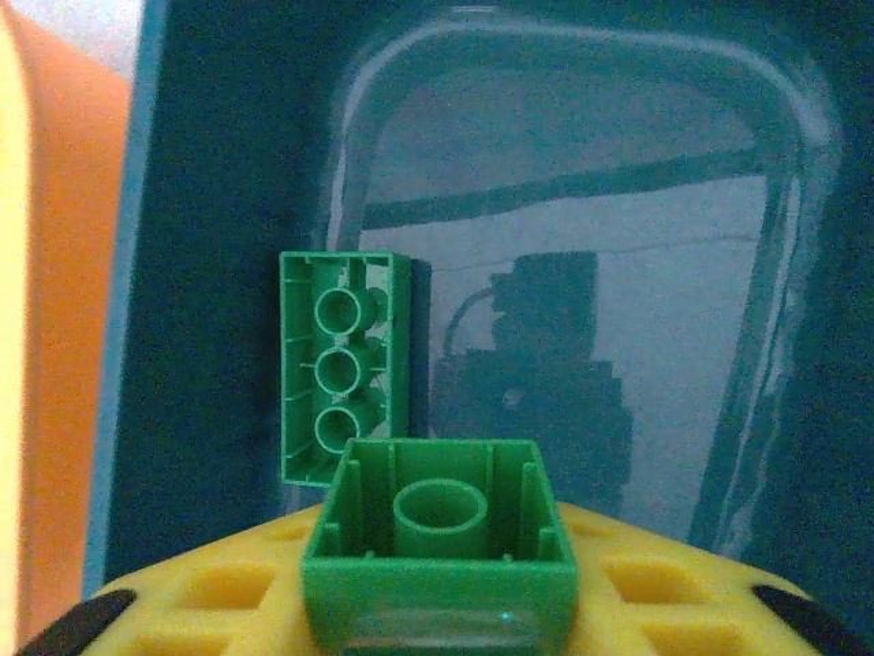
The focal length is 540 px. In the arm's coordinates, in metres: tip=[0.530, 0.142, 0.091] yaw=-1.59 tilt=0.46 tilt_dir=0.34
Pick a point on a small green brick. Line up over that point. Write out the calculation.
Small green brick: at (437, 540)
Where the gripper would land: (439, 532)
Gap right in the image ≈ 0.003 m
Gap up in the image ≈ 0.007 m
Image right, in the arm's axes = (cos(yaw), sin(yaw)) = (cos(-1.59), sin(-1.59)) = (-0.019, -1.000)
Image up, in the arm's axes = (-sin(yaw), cos(yaw)) = (1.000, -0.019)
Move = gap right · image right + gap up · image up = 0.003 · (-0.019, -1.000) + 0.007 · (1.000, -0.019) = (0.007, -0.003) m
Goal = tip + move = (0.530, 0.142) + (0.007, -0.003) = (0.537, 0.139) m
Distance to move = √(0.007² + (-0.003)²) = 0.008 m
Lined up before moving (within 0.02 m)? 0.008 < 0.02, so yes
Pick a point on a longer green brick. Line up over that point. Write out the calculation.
Longer green brick: at (342, 369)
Where the gripper would land: (439, 532)
Gap right in the image ≈ -0.036 m
Gap up in the image ≈ 0.022 m
Image right, in the arm's axes = (cos(yaw), sin(yaw)) = (cos(-1.59), sin(-1.59)) = (-0.019, -1.000)
Image up, in the arm's axes = (-sin(yaw), cos(yaw)) = (1.000, -0.019)
Move = gap right · image right + gap up · image up = -0.036 · (-0.019, -1.000) + 0.022 · (1.000, -0.019) = (0.023, 0.036) m
Goal = tip + move = (0.530, 0.142) + (0.023, 0.036) = (0.553, 0.178) m
Distance to move = √(0.023² + 0.036²) = 0.043 m
Lined up before moving (within 0.02 m)? 0.043 ≥ 0.02, so no
